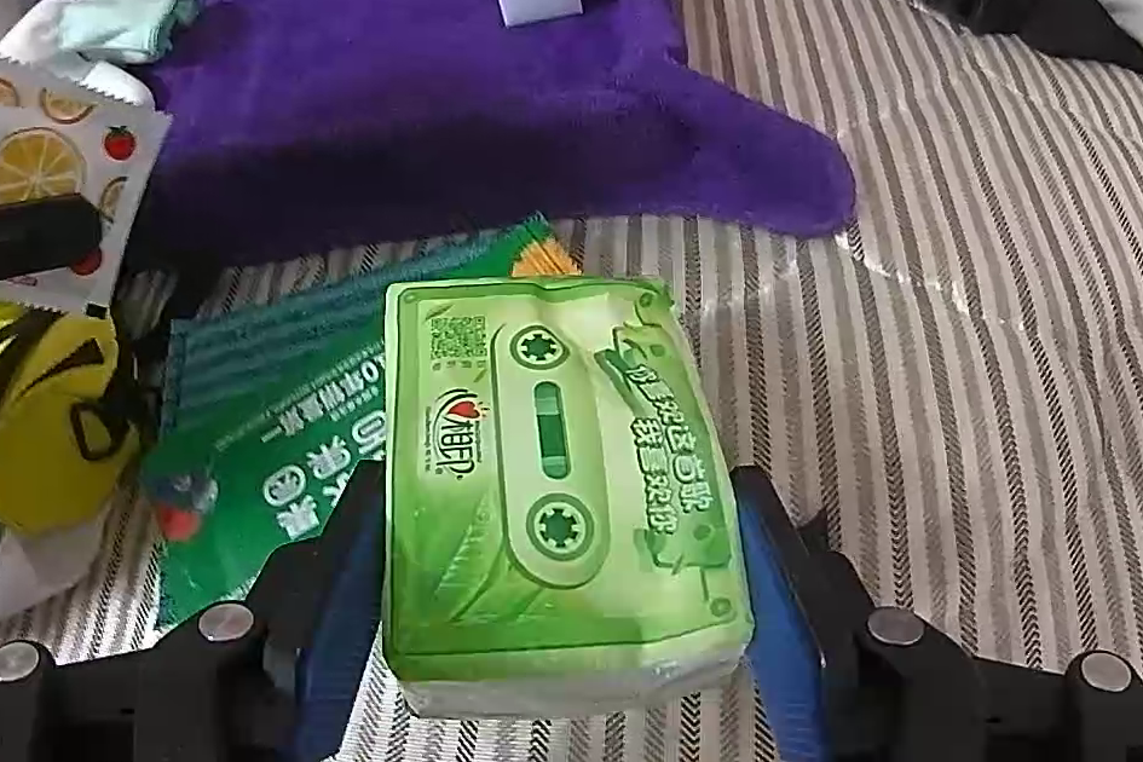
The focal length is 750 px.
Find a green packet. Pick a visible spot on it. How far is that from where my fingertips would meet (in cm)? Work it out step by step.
Where the fingertips would meet: pixel (567, 494), depth: about 12.9 cm
Green packet: pixel (561, 535), depth: about 9.9 cm
Ahead = object depth - fingertip depth = 9.9 - 12.9 = -3.0 cm
Right of the fingertips: about -0.1 cm
Down from the fingertips: about -0.3 cm
Total distance = sqrt(ahead^2 + right^2 + down^2) = sqrt((-3.0)^2 + (-0.1)^2 + (-0.3)^2) = 3.0 cm
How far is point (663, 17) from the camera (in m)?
0.210
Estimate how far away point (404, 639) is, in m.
0.092
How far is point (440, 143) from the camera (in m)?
0.199
